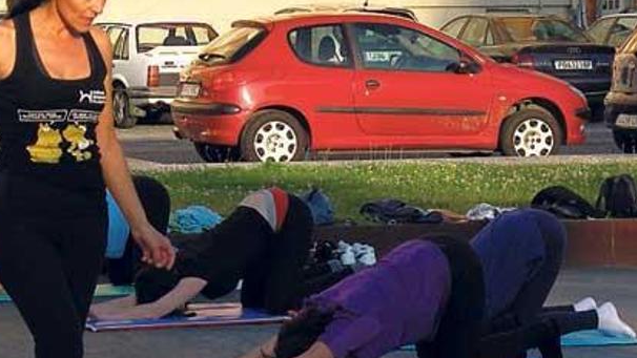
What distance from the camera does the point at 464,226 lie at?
1298 centimetres

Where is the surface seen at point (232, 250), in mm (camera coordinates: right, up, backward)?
(-414, -346, -9669)

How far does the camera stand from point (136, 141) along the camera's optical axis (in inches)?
982

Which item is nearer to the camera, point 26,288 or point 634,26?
point 26,288

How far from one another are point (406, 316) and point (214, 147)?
11.7m

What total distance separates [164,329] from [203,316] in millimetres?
281

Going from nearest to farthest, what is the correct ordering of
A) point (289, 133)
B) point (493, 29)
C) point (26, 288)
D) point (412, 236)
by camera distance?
point (26, 288) < point (412, 236) < point (289, 133) < point (493, 29)

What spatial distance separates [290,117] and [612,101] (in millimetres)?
3854

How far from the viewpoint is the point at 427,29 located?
1962 cm

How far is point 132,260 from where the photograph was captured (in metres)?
11.4

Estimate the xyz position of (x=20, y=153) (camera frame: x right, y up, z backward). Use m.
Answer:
(-0.93, 0.08, -6.28)

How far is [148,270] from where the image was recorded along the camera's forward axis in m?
10.1

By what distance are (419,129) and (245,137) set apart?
1.81m

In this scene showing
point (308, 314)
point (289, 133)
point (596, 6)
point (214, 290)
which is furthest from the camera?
point (596, 6)

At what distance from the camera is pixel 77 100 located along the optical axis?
20.8ft

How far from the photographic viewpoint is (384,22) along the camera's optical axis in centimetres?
1945

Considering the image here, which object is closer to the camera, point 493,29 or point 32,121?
point 32,121

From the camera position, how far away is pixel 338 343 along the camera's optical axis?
7.82 metres

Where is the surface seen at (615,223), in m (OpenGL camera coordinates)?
(2.00, -0.30, -13.39)

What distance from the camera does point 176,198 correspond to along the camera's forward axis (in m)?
14.2

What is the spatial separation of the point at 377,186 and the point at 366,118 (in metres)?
4.35

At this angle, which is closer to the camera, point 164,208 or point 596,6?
point 164,208

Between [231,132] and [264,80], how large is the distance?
1.93 feet
